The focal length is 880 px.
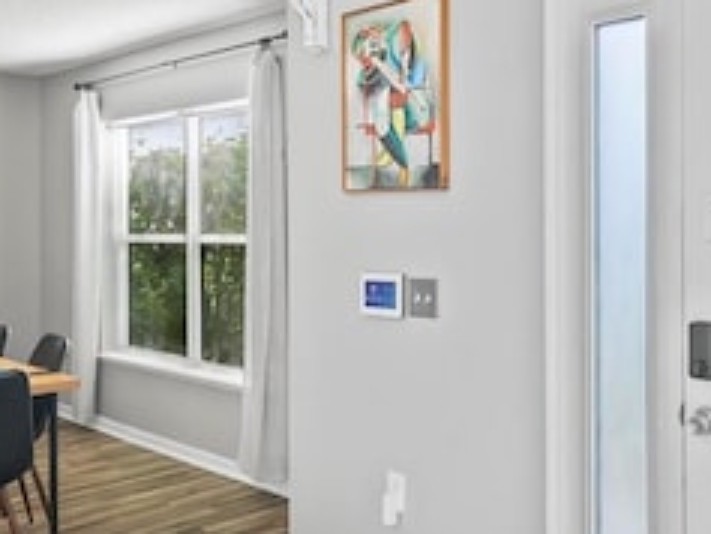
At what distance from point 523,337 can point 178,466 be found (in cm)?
334

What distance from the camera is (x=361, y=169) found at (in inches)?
122

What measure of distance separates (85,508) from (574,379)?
3068 mm

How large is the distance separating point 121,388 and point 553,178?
4.49 metres

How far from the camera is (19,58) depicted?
6.22 meters

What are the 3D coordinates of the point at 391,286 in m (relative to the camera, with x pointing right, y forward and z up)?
(0.13, 3.01, -0.06)

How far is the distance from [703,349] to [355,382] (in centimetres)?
139

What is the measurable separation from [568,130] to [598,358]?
648mm

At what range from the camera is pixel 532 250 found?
2588mm

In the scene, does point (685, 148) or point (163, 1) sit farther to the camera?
point (163, 1)

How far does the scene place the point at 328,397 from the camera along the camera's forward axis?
334cm

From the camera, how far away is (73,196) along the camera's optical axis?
6602 millimetres

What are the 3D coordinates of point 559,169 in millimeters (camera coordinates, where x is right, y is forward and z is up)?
(585, 2452, 279)

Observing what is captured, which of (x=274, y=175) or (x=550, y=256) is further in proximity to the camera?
(x=274, y=175)

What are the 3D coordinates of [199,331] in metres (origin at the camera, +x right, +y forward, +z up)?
(-0.94, 5.67, -0.39)

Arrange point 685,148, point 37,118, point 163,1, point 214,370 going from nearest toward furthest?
1. point 685,148
2. point 163,1
3. point 214,370
4. point 37,118

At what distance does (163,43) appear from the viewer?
18.5ft

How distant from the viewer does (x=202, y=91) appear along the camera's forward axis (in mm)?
5433

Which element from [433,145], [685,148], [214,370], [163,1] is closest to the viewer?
[685,148]

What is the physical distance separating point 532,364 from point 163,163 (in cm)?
395

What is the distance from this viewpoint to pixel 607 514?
248 cm

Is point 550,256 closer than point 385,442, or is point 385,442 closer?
point 550,256

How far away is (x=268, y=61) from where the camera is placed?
4676 mm
